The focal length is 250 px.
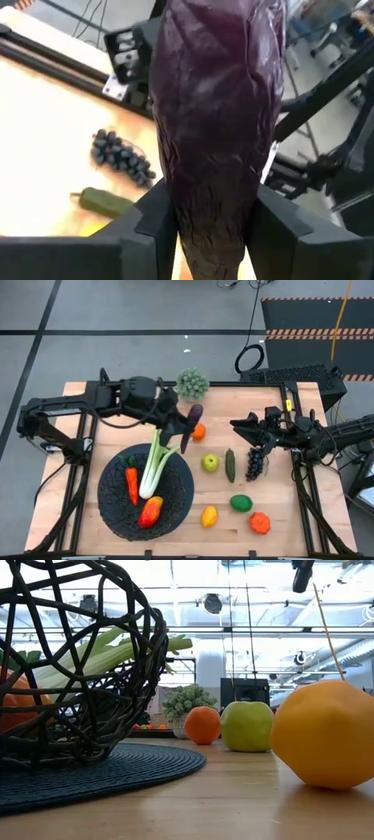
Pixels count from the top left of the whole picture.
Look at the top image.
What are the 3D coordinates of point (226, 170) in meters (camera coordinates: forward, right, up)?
(0.074, 0.011, -0.009)

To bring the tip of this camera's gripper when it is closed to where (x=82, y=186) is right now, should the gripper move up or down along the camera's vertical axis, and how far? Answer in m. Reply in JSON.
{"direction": "down", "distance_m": 0.064}

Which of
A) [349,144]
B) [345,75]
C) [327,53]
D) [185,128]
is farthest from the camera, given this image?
[327,53]

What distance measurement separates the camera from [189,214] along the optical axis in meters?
0.08

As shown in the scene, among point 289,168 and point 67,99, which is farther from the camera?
point 289,168

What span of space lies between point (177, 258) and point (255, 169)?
44.2 centimetres

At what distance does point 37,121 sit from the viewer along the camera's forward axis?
49.2cm

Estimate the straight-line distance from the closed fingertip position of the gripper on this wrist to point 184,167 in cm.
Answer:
3.8

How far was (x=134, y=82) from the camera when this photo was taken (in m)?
0.29

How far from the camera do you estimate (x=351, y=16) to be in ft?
13.41

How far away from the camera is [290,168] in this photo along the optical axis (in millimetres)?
793

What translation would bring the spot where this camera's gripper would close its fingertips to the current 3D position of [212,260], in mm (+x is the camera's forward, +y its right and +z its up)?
(-13, 1, -27)

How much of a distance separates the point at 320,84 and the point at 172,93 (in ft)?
1.88

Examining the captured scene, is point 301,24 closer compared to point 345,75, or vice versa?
point 345,75

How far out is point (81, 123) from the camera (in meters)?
0.54

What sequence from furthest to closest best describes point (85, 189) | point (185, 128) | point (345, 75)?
point (345, 75) > point (85, 189) > point (185, 128)

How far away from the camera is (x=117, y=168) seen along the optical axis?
0.50 metres

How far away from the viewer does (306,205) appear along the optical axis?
2102mm

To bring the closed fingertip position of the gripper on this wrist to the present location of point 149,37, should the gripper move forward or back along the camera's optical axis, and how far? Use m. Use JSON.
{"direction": "forward", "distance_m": 0.130}

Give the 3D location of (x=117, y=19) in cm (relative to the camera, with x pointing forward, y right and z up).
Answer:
(260.0, -71.5, 125.3)

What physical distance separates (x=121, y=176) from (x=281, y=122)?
405mm

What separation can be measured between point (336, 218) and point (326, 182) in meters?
1.74

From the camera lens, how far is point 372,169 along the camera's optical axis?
209.6cm

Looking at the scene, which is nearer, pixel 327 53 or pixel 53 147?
pixel 53 147

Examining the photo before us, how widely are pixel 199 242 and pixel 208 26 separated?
71 mm

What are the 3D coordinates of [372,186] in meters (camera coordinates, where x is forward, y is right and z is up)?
(2.042, 1.504, -0.376)

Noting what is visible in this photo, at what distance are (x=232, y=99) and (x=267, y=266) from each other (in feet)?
0.16
